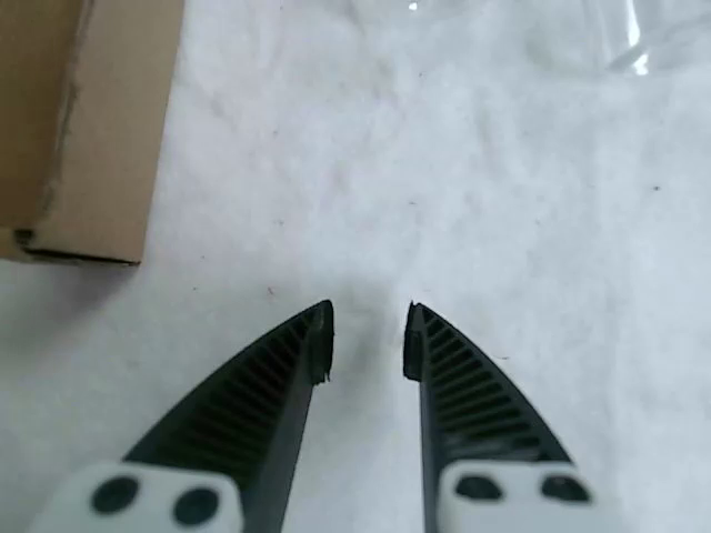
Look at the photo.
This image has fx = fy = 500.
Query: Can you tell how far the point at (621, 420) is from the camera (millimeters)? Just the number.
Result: 188
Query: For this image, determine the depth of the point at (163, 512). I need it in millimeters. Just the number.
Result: 67
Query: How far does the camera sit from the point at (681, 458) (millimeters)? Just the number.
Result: 188
